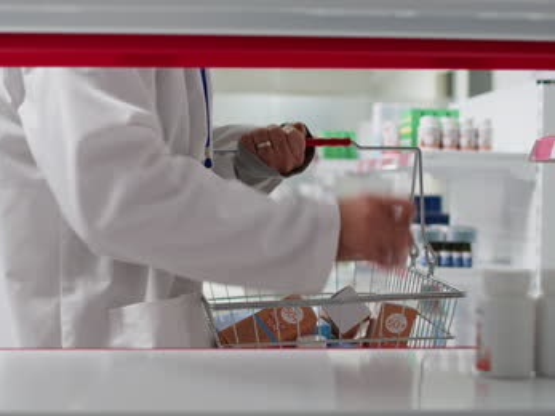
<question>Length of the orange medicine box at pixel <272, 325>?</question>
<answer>0.14 m</answer>
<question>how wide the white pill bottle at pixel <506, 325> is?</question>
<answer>0.06 m</answer>
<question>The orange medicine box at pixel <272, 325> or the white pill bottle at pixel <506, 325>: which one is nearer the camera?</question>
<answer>The white pill bottle</answer>
